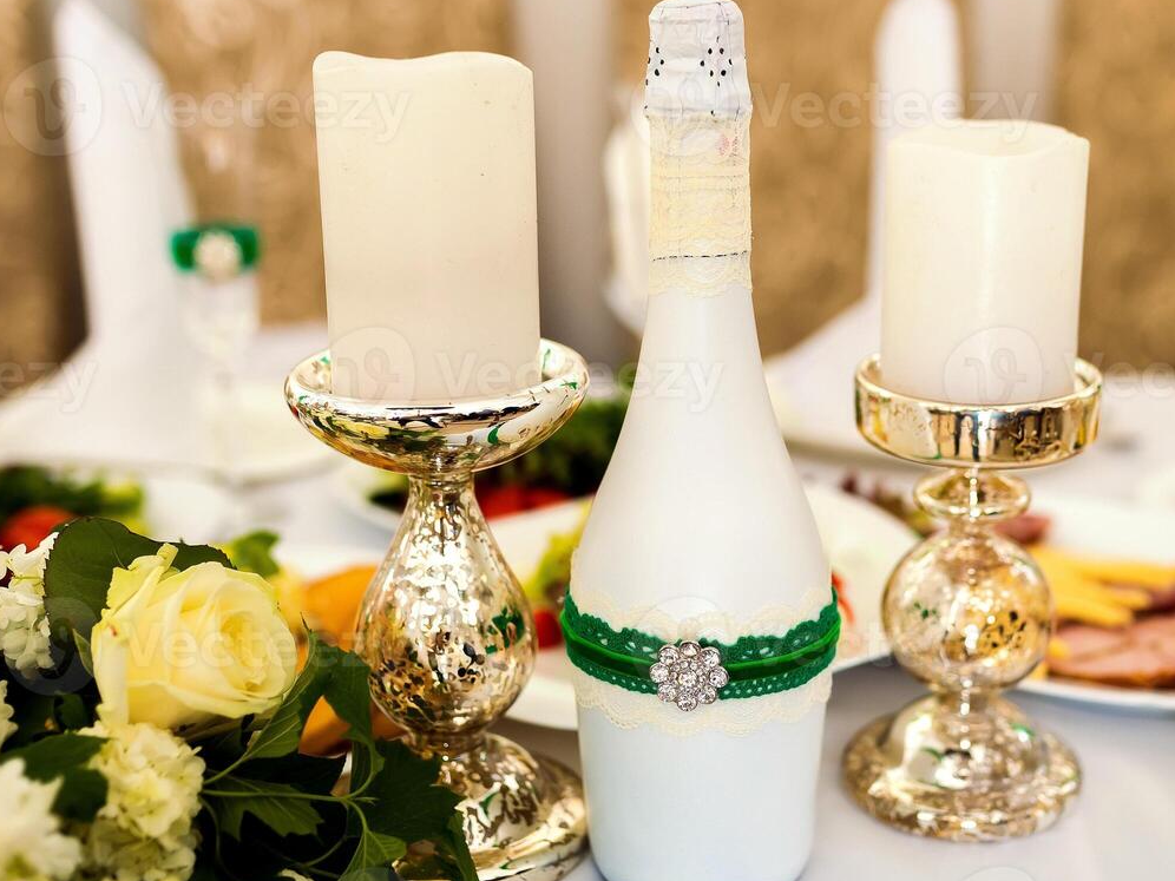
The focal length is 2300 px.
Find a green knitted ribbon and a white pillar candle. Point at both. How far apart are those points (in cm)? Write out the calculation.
Green knitted ribbon: at (735, 657), depth ≈ 77.1 cm
White pillar candle: at (430, 224), depth ≈ 76.8 cm
Difference in the image plane ≈ 17.7 cm
Depth difference = 77.1 - 76.8 = 0.3 cm
Total distance = sqrt(difference in the image plane^2 + depth difference^2) = sqrt(17.7^2 + 0.3^2) = 17.7 cm
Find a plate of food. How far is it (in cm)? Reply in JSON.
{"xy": [547, 580], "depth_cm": 98.7}
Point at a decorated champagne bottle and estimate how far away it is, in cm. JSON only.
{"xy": [702, 539], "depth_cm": 76.9}
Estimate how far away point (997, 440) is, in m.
0.83
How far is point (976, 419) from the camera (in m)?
0.82
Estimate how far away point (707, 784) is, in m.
0.78
